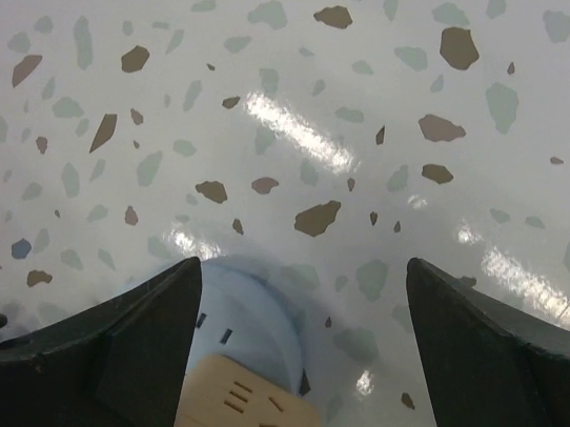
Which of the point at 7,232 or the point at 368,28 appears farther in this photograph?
the point at 7,232

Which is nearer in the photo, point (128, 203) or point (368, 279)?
point (368, 279)

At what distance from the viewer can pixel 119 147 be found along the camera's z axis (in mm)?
241

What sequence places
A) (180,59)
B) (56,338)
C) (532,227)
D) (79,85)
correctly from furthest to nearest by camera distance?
1. (79,85)
2. (180,59)
3. (532,227)
4. (56,338)

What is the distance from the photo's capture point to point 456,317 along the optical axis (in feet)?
0.318

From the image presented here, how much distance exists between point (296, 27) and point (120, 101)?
0.357 feet

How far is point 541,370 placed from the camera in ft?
0.201

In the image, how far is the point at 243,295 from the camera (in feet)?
0.607

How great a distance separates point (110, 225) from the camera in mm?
241

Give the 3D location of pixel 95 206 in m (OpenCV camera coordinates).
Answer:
(-0.110, -0.004, 0.244)

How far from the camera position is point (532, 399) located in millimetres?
63

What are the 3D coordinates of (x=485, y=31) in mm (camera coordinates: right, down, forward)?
(91, -83, 182)

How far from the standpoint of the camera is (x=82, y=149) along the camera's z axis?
24.9cm

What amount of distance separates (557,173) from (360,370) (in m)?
0.125

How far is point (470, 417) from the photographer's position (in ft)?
0.291

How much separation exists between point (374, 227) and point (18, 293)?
22.0 cm

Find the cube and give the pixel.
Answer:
(241, 418)

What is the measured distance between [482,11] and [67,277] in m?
0.262
